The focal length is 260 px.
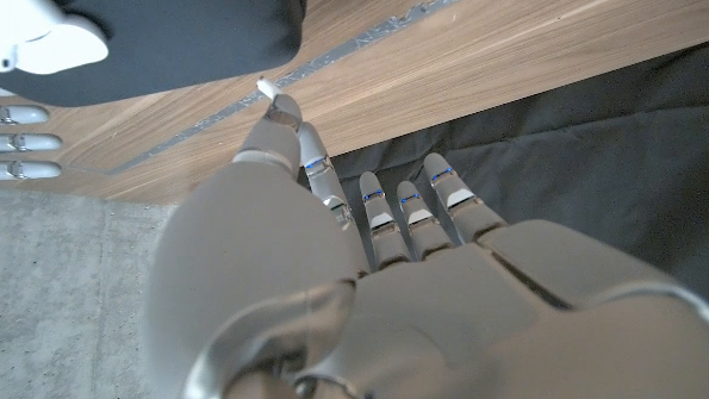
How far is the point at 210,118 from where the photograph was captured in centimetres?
39.1

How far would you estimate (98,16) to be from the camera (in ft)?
0.458

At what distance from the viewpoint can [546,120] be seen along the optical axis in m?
0.455

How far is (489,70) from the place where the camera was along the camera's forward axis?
37.5cm

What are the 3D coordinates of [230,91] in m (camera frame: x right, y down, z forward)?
(-0.162, -0.130, 0.338)

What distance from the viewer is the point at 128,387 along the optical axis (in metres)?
0.655

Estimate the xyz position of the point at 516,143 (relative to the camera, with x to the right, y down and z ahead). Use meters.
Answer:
(0.275, -0.088, 0.468)

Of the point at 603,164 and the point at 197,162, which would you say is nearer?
the point at 603,164

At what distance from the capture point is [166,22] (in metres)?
0.150

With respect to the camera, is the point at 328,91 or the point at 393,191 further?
the point at 393,191

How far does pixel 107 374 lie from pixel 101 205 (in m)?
0.392

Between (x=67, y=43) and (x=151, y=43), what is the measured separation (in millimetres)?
40

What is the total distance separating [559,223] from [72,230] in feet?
3.386

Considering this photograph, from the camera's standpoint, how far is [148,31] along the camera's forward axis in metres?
0.153

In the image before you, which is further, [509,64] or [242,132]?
[242,132]

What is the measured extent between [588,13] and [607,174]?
0.755 ft

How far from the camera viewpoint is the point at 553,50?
354mm

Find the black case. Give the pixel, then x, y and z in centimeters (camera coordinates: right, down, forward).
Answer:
(193,27), at (-9.8, -9.5, 15.6)
